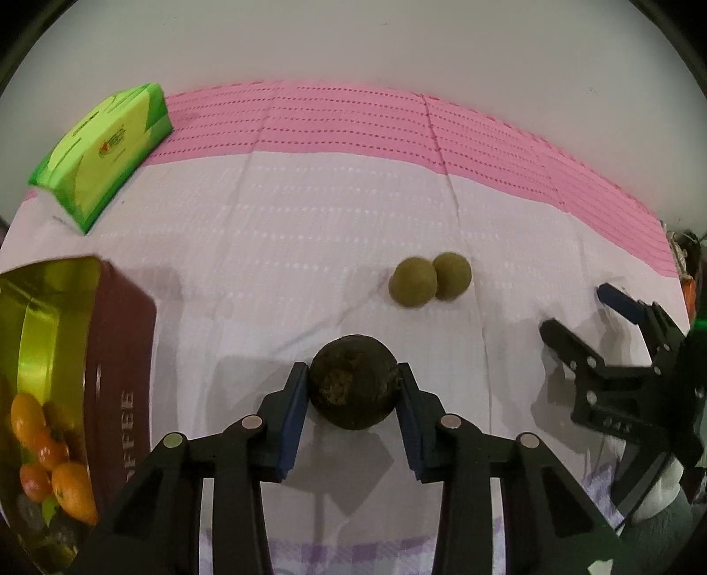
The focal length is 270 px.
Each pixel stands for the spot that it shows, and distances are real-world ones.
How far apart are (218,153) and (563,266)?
11.93 inches

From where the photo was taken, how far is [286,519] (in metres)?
0.099

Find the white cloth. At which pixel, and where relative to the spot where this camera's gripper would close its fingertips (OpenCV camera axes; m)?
(287,229), offset (-0.039, -0.078, 0.027)

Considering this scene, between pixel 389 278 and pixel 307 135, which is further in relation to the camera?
pixel 307 135

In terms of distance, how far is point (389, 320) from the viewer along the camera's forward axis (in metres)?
0.145

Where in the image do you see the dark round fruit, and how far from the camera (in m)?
(351, 387), 0.098 m

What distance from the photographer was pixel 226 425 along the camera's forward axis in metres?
0.114

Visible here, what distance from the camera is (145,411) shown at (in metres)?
0.105

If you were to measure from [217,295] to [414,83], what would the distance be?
0.301m

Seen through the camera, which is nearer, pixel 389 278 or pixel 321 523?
pixel 321 523

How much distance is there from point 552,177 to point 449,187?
17.2 cm

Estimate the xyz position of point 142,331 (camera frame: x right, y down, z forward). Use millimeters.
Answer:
(-112, 16, 113)

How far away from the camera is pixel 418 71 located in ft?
0.715

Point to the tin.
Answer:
(119, 354)

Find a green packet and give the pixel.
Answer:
(105, 146)

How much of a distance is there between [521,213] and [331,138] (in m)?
0.173

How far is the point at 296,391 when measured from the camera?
0.301ft

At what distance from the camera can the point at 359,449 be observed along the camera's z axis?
0.118 metres

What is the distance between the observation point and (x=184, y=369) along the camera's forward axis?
12.1 cm

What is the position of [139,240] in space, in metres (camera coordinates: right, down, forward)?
(-0.147, -0.042, 0.143)

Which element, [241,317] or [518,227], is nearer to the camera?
[241,317]
